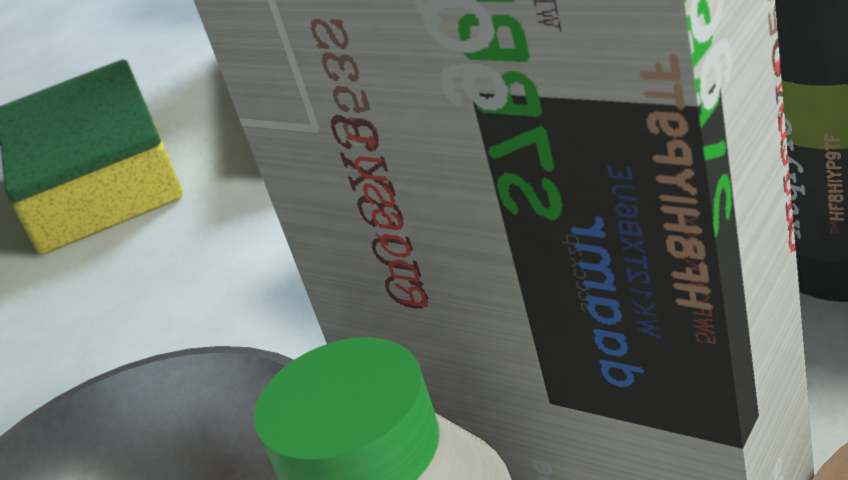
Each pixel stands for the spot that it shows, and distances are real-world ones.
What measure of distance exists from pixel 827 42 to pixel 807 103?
19mm

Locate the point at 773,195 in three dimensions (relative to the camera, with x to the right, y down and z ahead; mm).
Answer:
(65, -8, 208)

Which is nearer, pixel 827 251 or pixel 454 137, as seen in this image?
pixel 454 137

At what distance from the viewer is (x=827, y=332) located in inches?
12.66

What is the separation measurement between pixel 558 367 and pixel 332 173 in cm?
6.0

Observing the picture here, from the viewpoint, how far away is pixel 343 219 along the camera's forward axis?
0.235 metres

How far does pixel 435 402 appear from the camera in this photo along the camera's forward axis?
0.258 meters

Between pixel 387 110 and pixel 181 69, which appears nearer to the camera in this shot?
pixel 387 110

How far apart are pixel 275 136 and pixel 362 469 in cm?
7.8

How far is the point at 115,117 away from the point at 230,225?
8.2cm

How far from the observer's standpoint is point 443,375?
25.0 centimetres

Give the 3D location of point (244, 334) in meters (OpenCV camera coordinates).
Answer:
(-0.063, 0.033, 0.393)

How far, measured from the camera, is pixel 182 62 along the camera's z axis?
621 millimetres

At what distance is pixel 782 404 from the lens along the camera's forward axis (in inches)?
9.08

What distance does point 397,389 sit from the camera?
190 millimetres

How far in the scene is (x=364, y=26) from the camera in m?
0.199

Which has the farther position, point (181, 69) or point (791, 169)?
point (181, 69)
